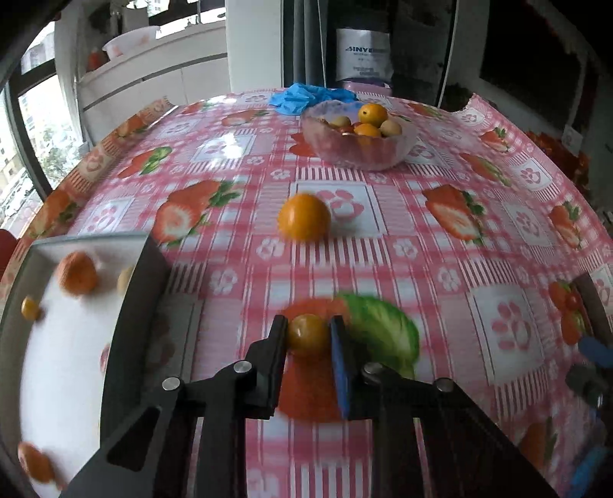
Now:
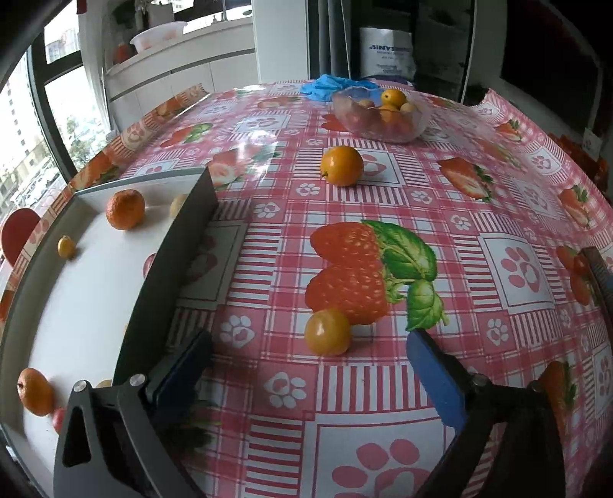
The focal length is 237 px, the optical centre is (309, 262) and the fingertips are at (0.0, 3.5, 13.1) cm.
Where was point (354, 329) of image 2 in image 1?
[323, 428]
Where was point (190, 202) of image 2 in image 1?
[136, 278]
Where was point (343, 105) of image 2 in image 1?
[314, 131]
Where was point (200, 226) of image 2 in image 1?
[152, 305]
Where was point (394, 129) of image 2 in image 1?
[373, 156]
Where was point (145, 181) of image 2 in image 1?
[94, 239]
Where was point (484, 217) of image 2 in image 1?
[475, 267]
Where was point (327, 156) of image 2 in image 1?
[288, 207]
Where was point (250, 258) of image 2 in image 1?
[207, 351]
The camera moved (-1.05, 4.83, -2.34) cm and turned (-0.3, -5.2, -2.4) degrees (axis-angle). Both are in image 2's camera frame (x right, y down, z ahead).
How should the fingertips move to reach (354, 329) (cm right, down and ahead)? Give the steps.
Same point in image 1: (323, 428)
Lens distortion: too large to triangulate
Estimated depth ≈ 11.7 cm
Right of the camera ≈ 2.3 cm
Down from the camera ≈ 3.5 cm
Offset = (right, down, depth) - fingertips = (2.3, 3.5, 11.7) - (0.0, 3.5, 13.1) = (2.3, 0.0, -1.4) cm
Between the fingers? maybe
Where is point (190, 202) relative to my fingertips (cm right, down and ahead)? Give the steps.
Same point in image 1: (136, 278)
Lens distortion: too large to triangulate
Estimated depth ≈ 13.7 cm
Right of the camera ≈ -7.7 cm
Down from the camera ≈ -3.9 cm
Offset = (right, down, depth) - fingertips = (-7.7, -3.9, 13.7) - (0.0, 3.5, 13.1) = (-7.7, -7.4, 0.6) cm
Between the fingers? no
